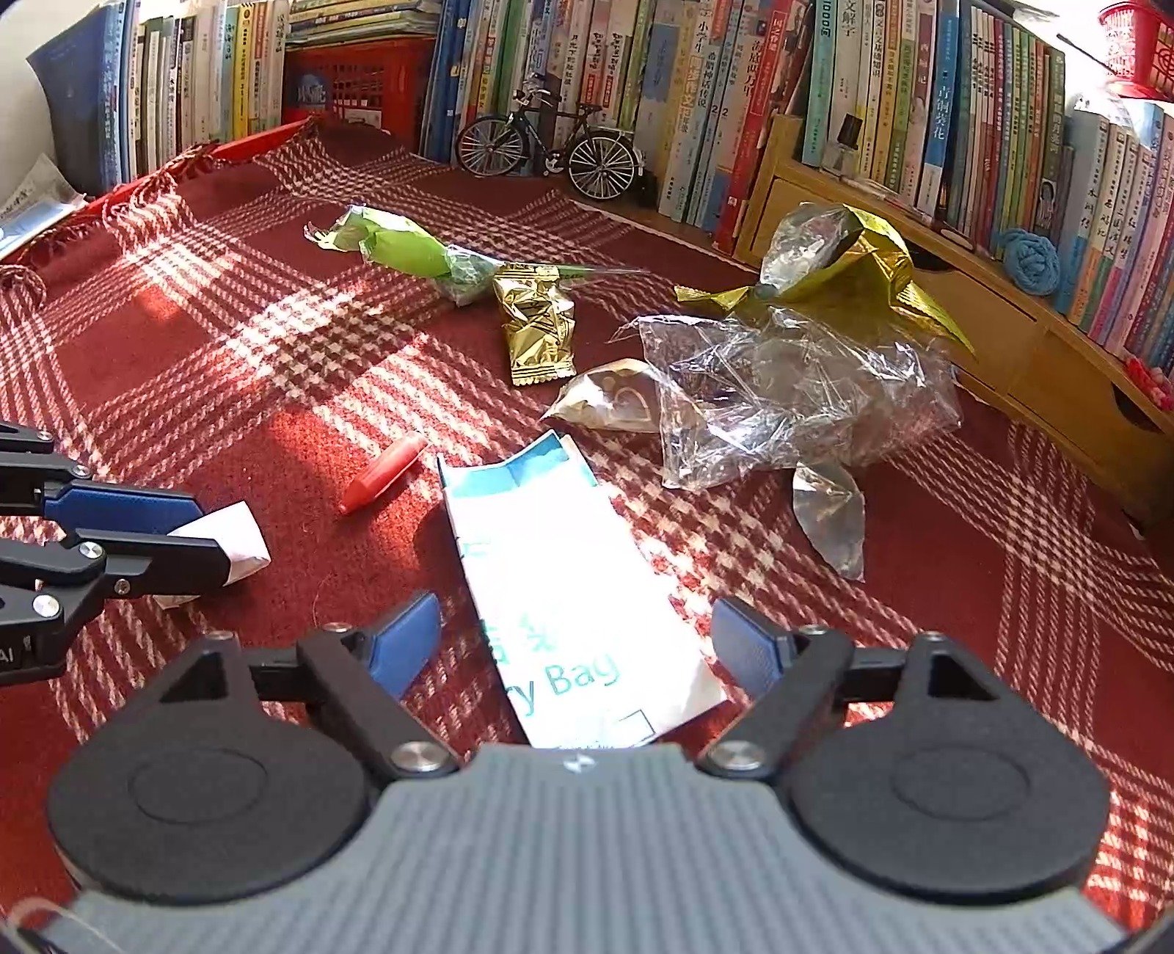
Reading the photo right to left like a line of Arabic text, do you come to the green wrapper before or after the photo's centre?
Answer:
after
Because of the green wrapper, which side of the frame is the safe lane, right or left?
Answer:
right
